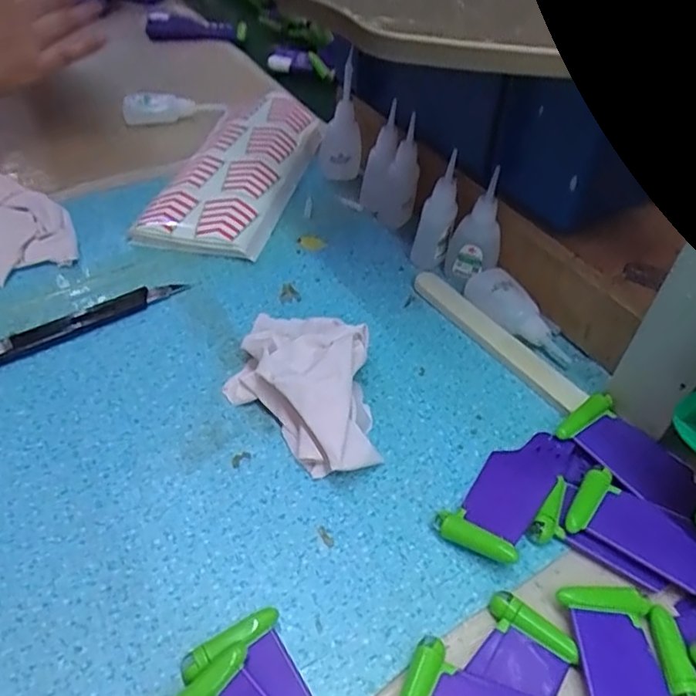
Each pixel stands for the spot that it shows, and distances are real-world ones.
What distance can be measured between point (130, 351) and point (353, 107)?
0.868 ft

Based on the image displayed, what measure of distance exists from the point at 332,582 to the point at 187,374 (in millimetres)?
157

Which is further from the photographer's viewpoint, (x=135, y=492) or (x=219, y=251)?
(x=219, y=251)

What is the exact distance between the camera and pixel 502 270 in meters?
0.431

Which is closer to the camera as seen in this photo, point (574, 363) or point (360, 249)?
point (574, 363)

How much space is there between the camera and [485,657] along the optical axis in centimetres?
26.8

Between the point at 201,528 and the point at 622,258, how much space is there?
0.288 meters

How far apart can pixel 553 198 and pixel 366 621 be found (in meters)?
0.266

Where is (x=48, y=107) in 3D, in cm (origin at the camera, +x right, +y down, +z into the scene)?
(-26.2, -21.0, 53.7)

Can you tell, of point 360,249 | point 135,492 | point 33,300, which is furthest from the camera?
point 360,249

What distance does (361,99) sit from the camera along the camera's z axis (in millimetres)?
484

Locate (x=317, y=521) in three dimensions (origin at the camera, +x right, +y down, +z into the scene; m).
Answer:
(-0.016, 0.089, 0.315)

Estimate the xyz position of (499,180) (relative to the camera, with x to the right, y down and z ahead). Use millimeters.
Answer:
(98, -109, 398)

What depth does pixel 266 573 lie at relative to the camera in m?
0.294

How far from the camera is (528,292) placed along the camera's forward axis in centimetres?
42.6

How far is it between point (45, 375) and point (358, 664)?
0.247m

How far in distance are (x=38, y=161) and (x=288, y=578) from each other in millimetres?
491

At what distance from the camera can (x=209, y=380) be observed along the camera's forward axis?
0.376 m

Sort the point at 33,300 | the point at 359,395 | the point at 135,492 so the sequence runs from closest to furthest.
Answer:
the point at 135,492, the point at 359,395, the point at 33,300

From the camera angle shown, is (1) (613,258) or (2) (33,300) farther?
(2) (33,300)

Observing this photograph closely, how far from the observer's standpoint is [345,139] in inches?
19.96

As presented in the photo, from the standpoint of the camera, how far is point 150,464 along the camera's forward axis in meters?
0.331

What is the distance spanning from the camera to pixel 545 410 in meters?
0.368
